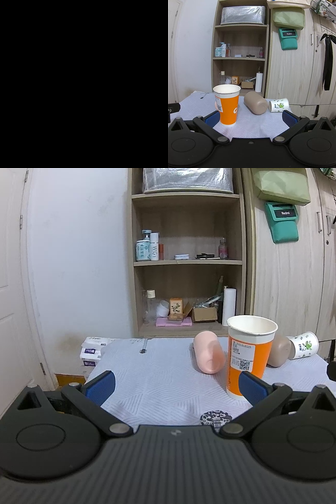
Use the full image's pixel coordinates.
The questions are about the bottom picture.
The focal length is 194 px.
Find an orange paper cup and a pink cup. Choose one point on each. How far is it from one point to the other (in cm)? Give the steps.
Orange paper cup: pixel (249, 354), depth ~ 26.2 cm
Pink cup: pixel (208, 353), depth ~ 37.3 cm
Gap in the image plane ~ 4.4 cm
Depth gap = 37.3 - 26.2 = 11.1 cm
Straight-line distance = sqrt(gap in the image plane**2 + depth gap**2) = sqrt(4.4**2 + 11.1**2) = 11.9 cm
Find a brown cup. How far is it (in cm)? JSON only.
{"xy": [278, 353], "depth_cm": 37.1}
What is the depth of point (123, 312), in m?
1.17
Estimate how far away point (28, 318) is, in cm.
104.0
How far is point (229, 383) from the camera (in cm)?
30.8
